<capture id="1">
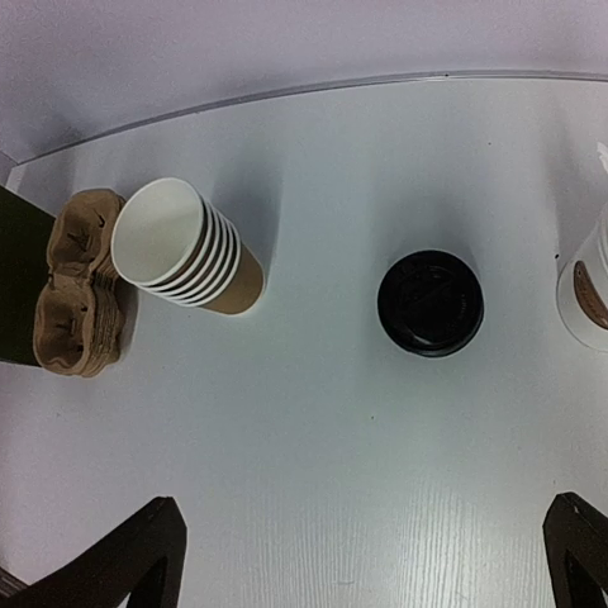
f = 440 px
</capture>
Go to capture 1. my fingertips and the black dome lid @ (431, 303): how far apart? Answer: 278 millimetres
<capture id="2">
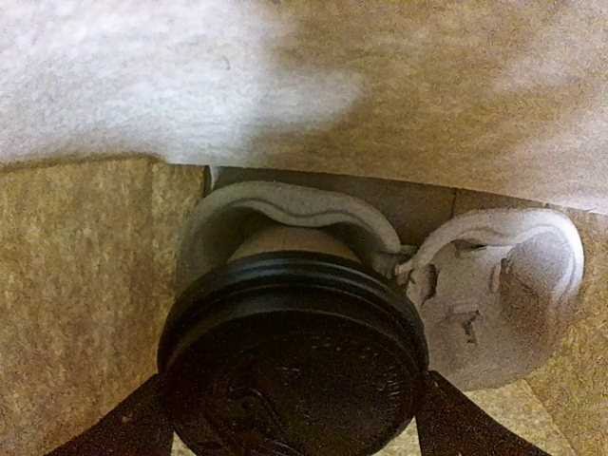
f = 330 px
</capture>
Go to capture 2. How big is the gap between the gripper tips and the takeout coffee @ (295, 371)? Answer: 21 millimetres
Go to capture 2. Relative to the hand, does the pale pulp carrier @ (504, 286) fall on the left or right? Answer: right
